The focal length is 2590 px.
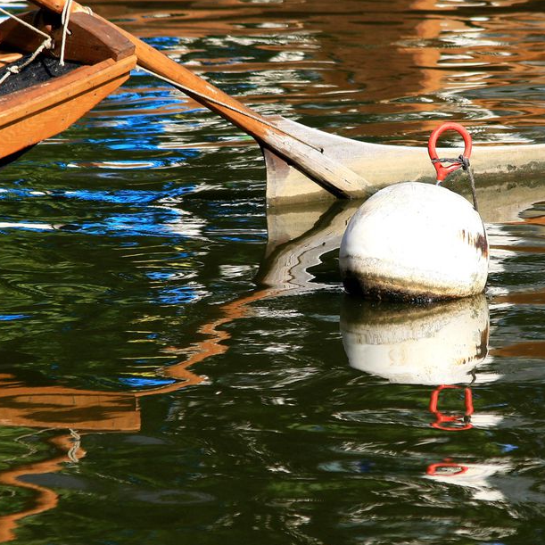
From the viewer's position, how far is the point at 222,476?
28.3 ft

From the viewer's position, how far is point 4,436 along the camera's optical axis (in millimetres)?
9365

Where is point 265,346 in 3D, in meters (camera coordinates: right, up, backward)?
(-0.03, -0.32, -11.33)

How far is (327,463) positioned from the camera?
880 cm

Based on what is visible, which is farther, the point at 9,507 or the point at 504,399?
the point at 504,399

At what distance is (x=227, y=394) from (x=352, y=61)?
16.8 m

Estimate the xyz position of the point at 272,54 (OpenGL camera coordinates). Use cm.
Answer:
(0, 234, -2778)

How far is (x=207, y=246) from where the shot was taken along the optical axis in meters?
15.0

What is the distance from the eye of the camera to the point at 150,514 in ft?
26.5

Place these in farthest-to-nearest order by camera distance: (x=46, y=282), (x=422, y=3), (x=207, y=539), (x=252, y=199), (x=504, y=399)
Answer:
(x=422, y=3), (x=252, y=199), (x=46, y=282), (x=504, y=399), (x=207, y=539)

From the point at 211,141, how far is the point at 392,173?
3.69 meters

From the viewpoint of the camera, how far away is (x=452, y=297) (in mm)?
12452

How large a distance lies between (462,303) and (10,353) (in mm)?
2407

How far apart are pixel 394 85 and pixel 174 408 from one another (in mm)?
15159

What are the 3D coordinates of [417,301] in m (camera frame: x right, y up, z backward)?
(0.70, -0.14, -12.48)

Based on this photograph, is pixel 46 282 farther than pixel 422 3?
No

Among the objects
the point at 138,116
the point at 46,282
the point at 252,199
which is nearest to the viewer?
the point at 46,282

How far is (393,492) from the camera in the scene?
8324 mm

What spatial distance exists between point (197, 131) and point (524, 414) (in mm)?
12296

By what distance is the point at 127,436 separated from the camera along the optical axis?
9349 mm

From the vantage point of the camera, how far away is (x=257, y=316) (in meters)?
12.3

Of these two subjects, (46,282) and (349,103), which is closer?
(46,282)

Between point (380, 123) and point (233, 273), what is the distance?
309 inches
